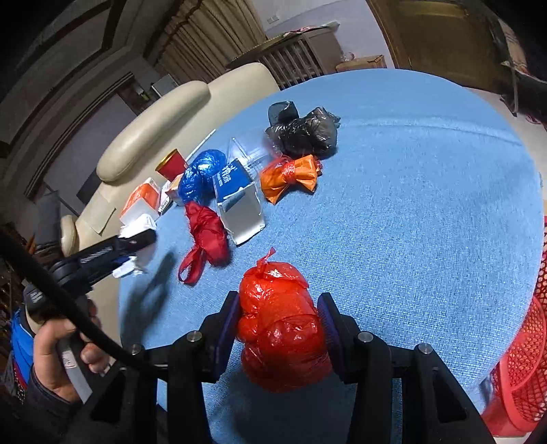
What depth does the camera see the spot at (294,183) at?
Roughly 9.5 inches.
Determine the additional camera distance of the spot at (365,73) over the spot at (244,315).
Roughly 11.8 inches.
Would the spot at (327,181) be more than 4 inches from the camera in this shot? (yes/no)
Yes.
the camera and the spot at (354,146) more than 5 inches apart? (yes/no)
Yes.
